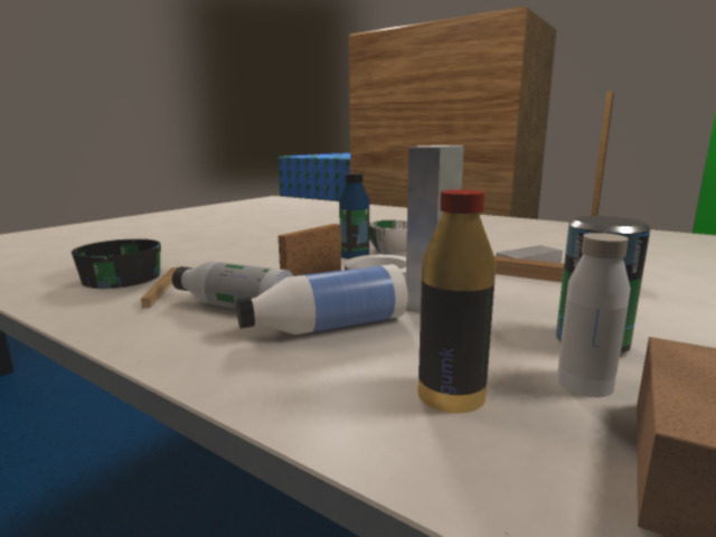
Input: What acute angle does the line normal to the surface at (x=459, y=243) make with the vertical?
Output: roughly 67 deg
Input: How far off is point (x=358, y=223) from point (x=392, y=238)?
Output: roughly 3 inches
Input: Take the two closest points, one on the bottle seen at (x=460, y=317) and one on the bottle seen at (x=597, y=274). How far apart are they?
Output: roughly 3 inches
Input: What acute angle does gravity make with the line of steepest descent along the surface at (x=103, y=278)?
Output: roughly 8 deg
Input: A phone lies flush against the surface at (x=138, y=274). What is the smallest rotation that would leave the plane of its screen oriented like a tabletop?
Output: roughly 82 deg
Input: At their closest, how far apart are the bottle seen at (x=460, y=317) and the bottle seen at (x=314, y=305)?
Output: roughly 4 inches
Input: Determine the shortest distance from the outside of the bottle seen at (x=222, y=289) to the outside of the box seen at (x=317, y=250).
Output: roughly 1 inch
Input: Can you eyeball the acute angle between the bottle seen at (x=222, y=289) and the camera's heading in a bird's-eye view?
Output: roughly 66 deg
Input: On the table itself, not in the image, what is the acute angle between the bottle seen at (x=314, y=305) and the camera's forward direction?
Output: roughly 67 deg
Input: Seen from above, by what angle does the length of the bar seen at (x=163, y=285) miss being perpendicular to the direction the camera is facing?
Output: roughly 83 deg
